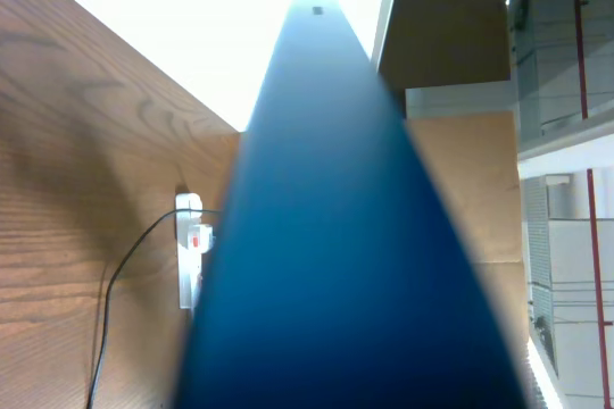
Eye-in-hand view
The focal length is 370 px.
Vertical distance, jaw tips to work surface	28.2 centimeters
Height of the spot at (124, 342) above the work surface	0.0 centimeters
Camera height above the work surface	29.4 centimeters
